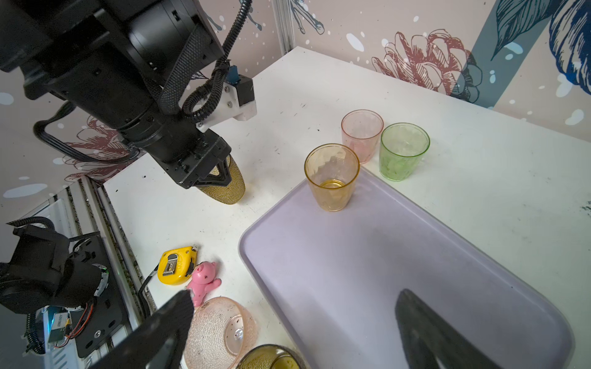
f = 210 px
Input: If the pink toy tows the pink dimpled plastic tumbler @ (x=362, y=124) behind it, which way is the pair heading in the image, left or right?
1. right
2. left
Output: 2
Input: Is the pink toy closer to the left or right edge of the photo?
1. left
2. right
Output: 1
